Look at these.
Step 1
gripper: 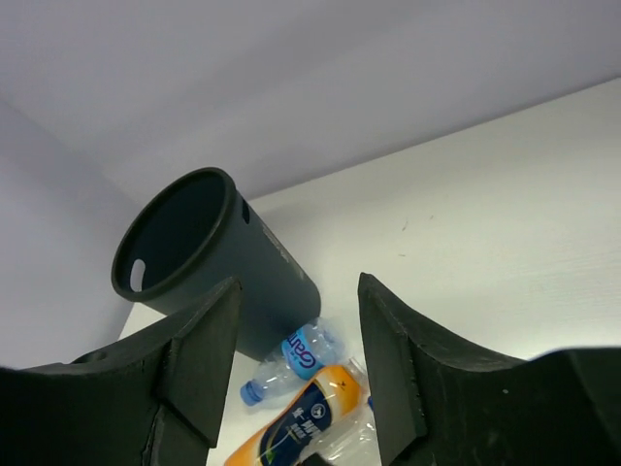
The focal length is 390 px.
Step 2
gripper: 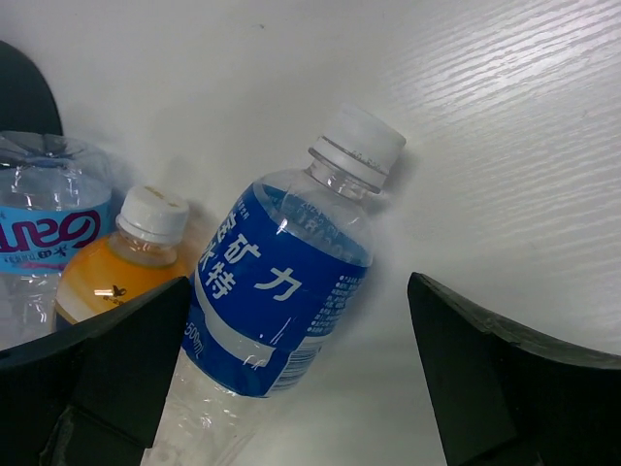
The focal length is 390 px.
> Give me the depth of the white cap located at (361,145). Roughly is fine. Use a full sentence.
From the viewpoint of this photo, the white cap located at (361,145) is 14 centimeters away.
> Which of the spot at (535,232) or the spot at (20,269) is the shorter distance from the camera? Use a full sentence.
In this photo, of the spot at (535,232) and the spot at (20,269), the one closer to the camera is the spot at (535,232).
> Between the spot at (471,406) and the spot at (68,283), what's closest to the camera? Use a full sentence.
Out of the spot at (471,406) and the spot at (68,283), closest to the camera is the spot at (471,406).
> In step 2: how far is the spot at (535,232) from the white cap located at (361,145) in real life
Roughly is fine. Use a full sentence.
Between the white cap located at (361,145) and the spot at (535,232), the distance is 8 centimeters.
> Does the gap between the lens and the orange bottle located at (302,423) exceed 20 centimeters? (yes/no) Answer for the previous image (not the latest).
yes
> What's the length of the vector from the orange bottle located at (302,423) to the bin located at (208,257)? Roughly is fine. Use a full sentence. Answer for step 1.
Between the orange bottle located at (302,423) and the bin located at (208,257), the distance is 22 centimeters.
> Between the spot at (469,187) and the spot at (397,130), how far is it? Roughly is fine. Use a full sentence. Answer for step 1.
The distance of the spot at (397,130) from the spot at (469,187) is about 19 centimeters.
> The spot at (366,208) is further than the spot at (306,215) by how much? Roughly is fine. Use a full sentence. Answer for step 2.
Relative to the camera, the spot at (366,208) is deeper than the spot at (306,215) by 4 centimeters.
